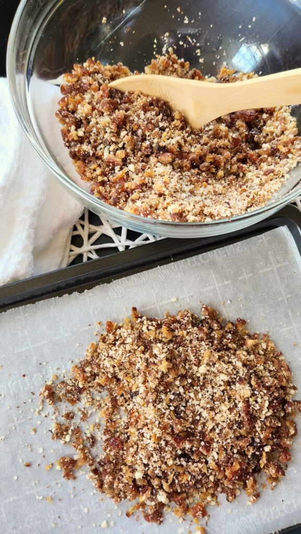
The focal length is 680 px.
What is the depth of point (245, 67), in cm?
64.7
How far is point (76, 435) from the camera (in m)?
0.643
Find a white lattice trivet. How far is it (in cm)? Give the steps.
Pixel: (100, 231)
Opposite edges: (71, 239), (163, 238)
Size in the image = √((163 − 71)² + (239 − 238)²) = 92 px
Real size ≈ 9.0 cm
Distance = focal length × real size / size in the image = 680 × 9.0 / 92 = 66.5 cm
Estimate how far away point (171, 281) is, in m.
0.663
